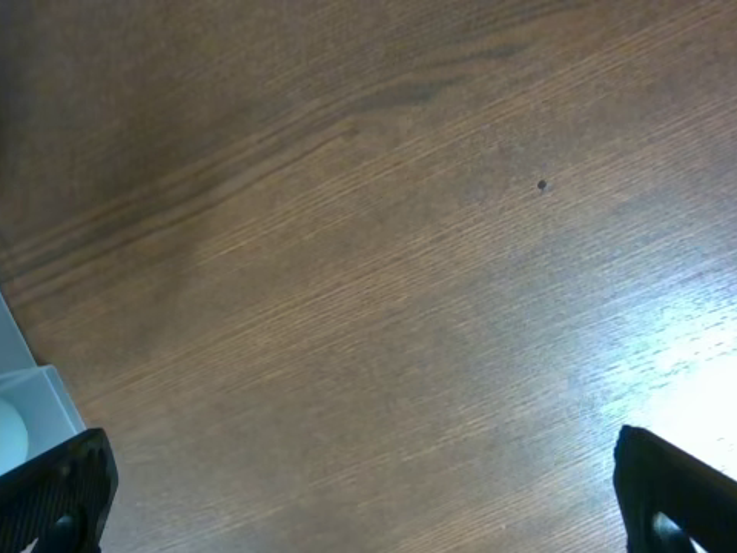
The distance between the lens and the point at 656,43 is 26.7 cm.
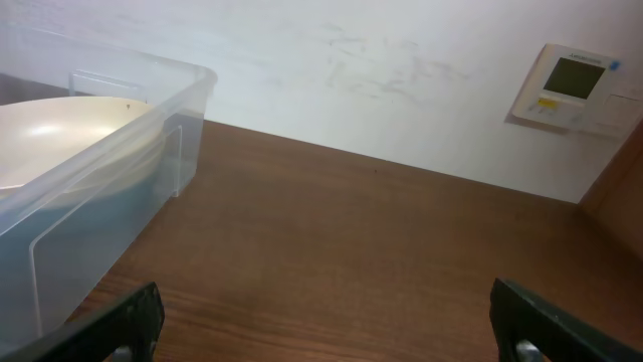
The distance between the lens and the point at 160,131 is 29.5 cm.
